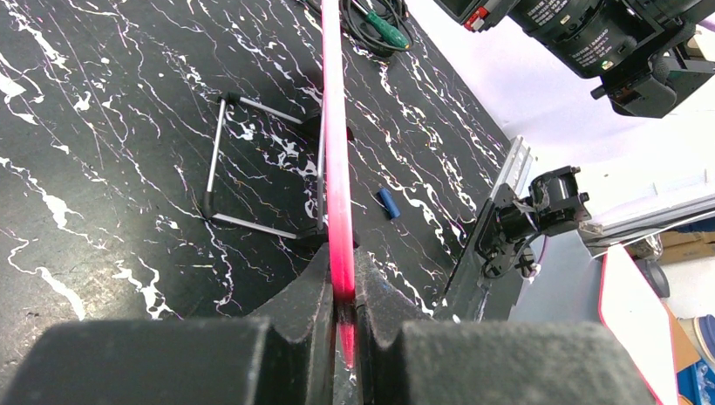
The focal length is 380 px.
[request] Is pixel [623, 261] out past 0.38 m from the camera?
A) No
B) Yes
[reply] B
[request] Quick one: depth of pixel [555, 143]?
A) 1.185 m
B) 0.828 m
C) 1.698 m
[reply] B
[request] Can you tell how much farther the camera is from pixel [694, 387] than from pixel [268, 200]?
A) 0.937 m
B) 0.485 m
[reply] A
[request] Camera-to-pixel [129, 367] range?
A) 0.030 m
B) 0.044 m
C) 0.095 m
D) 0.065 m
[reply] A
[request] Less than 2 m from the camera: is that where pixel [426, 86] is?
A) Yes
B) No
[reply] A
